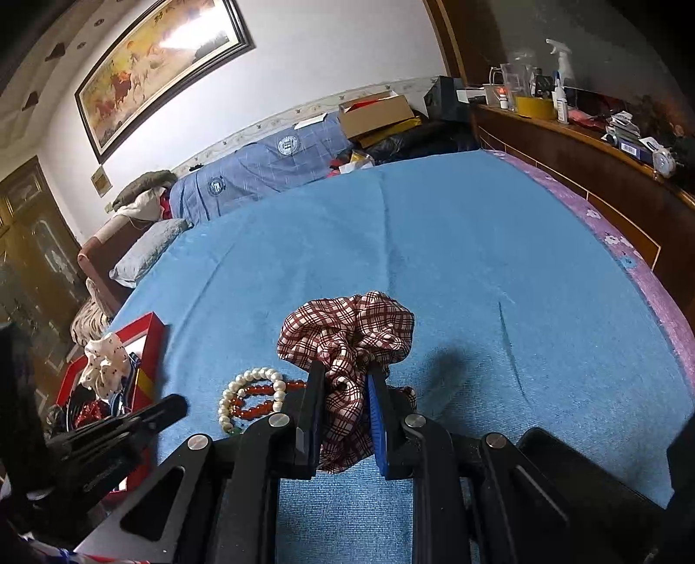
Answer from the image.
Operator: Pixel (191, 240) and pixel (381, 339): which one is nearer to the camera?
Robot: pixel (381, 339)
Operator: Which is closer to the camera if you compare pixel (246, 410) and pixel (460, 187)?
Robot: pixel (246, 410)
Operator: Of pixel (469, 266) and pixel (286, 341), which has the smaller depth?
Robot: pixel (286, 341)
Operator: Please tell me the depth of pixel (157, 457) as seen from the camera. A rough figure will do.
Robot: 0.18 m
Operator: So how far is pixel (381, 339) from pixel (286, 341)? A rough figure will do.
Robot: 0.05 m
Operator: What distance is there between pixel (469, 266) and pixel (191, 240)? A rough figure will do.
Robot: 0.63 m
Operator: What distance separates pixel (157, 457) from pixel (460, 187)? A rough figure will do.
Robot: 0.54 m
